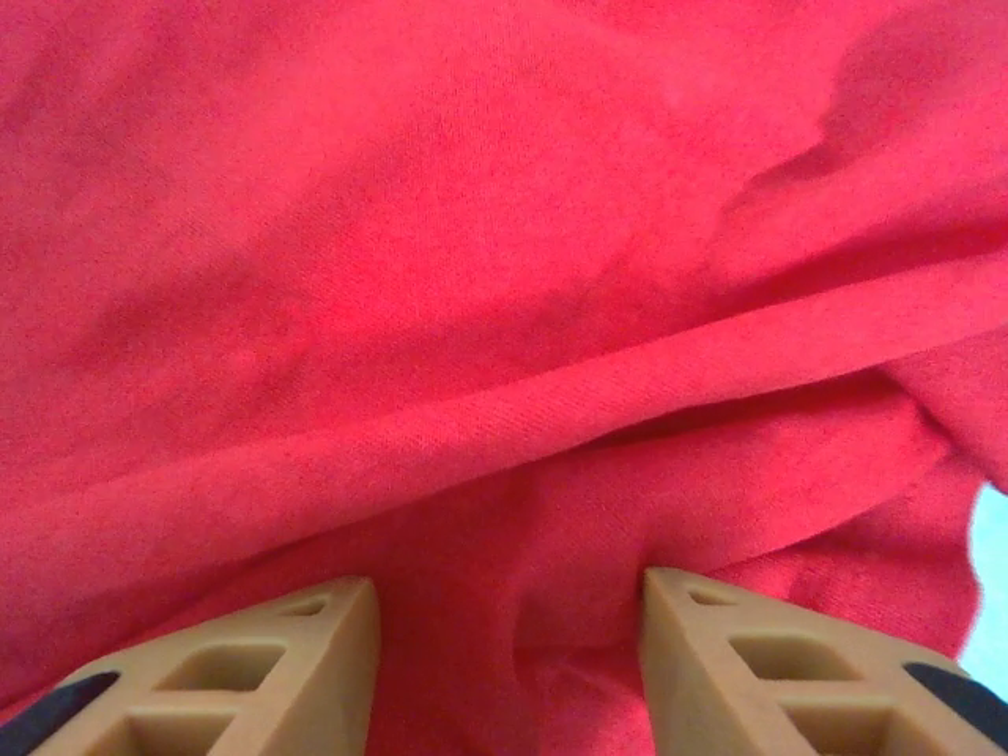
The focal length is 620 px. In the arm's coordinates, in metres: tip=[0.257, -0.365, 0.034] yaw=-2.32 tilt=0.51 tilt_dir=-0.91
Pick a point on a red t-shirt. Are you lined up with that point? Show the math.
Red t-shirt: at (492, 307)
Going straight down, the gripper lands at: (502, 598)
Offset right in the image ≈ -0.001 m
Offset up in the image ≈ 0.045 m
Image right, in the arm's axes = (cos(yaw), sin(yaw)) = (cos(-2.32), sin(-2.32)) = (-0.681, -0.732)
Image up, in the arm's axes = (-sin(yaw), cos(yaw)) = (0.732, -0.681)
Move = offset right × image right + offset up × image up = -0.001 × (-0.681, -0.732) + 0.045 × (0.732, -0.681) = (0.034, -0.030) m
Goal = tip + move = (0.257, -0.365) + (0.034, -0.030) = (0.291, -0.395) m
Length of the move = √(0.034² + (-0.030)²) = 0.045 m
Lined up (within 0.02 m)? 0.045 ≥ 0.02, so no
